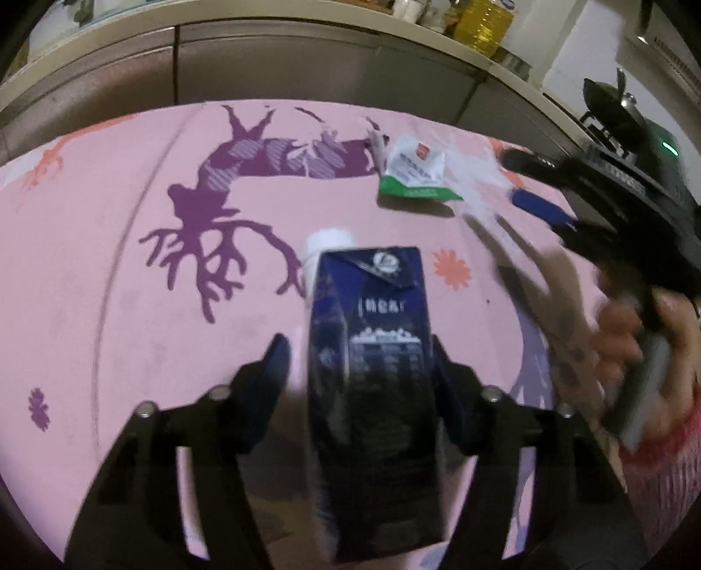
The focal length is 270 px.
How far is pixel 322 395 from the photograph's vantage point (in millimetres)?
89

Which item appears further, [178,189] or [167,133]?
[167,133]

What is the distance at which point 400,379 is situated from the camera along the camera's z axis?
0.294 feet

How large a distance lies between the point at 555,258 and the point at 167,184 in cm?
37.1

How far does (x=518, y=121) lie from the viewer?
0.534m

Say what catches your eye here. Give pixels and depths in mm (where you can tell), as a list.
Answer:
- yellow oil bottle (482, 22)
- dark blue drink carton (373, 373): 90 mm
- pan (614, 109)
- pink cloth (109, 262)

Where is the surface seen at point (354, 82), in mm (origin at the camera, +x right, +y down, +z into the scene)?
(-2, -405, 455)

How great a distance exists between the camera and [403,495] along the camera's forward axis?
2.74 inches

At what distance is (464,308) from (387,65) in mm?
552

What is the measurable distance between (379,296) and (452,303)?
0.084 meters

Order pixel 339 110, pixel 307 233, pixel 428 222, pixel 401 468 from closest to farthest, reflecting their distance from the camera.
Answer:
pixel 401 468, pixel 307 233, pixel 428 222, pixel 339 110

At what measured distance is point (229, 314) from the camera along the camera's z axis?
125 mm

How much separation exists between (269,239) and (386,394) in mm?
109

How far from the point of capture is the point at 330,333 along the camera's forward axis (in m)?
0.098

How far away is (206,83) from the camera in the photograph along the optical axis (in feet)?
1.011

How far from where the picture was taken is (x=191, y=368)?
0.106 meters

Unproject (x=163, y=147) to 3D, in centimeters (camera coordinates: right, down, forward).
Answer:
(-16.5, -11.2, 16.8)

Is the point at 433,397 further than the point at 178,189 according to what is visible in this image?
No
